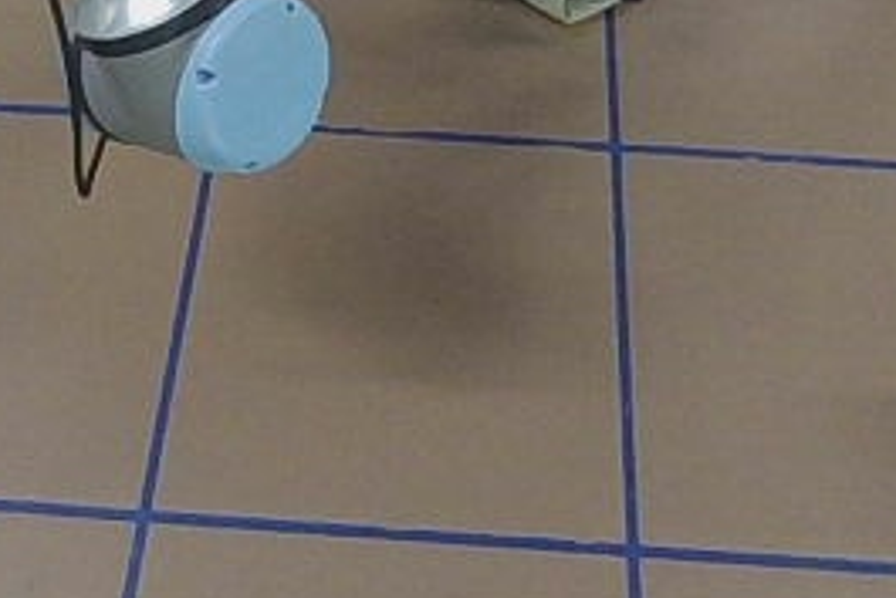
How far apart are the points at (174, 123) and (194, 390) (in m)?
0.396
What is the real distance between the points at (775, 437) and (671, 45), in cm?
44.0
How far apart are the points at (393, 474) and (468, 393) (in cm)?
9.9
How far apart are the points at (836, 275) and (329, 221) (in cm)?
47.5
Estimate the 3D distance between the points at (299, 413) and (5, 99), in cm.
46.4
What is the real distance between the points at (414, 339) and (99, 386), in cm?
27.9
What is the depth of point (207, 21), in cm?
74.0
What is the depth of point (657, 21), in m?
1.337
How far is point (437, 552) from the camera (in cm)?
100.7
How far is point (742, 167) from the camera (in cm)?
122.8
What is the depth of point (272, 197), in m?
1.206
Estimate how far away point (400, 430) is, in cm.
106.7
